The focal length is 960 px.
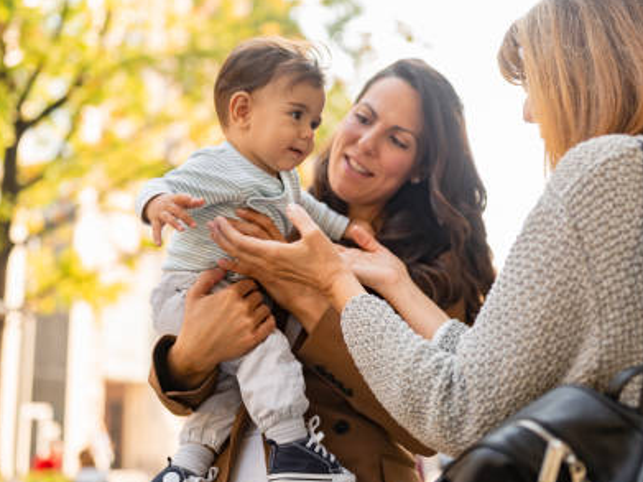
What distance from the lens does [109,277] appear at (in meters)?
16.2

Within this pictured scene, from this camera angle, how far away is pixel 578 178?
154 cm

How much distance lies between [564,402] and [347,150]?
167cm

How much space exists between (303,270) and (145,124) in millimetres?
12487

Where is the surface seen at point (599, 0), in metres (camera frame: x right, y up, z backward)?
(0.53, 0.46, -1.82)

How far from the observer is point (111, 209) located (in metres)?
14.1

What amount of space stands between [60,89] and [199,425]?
40.8 ft

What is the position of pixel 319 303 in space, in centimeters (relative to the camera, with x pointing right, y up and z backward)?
(0, -15, -234)

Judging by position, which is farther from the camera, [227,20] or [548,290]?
[227,20]

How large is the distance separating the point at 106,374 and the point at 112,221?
5141mm

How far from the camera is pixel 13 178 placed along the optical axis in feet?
42.9

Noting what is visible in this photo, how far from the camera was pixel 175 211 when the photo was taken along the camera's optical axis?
8.01ft

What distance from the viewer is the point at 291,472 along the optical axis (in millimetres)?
2151

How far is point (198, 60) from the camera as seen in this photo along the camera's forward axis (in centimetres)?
1353

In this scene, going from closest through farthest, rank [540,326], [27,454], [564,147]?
[540,326]
[564,147]
[27,454]

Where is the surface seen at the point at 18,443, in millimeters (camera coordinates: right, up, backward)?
(-8253, -5518, -26659)

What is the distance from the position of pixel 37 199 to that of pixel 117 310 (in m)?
17.8

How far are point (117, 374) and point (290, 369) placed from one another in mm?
30777

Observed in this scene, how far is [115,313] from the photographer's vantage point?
31.2 metres

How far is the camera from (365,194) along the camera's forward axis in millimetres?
2859

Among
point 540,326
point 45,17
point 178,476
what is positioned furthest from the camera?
point 45,17

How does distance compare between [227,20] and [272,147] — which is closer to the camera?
[272,147]
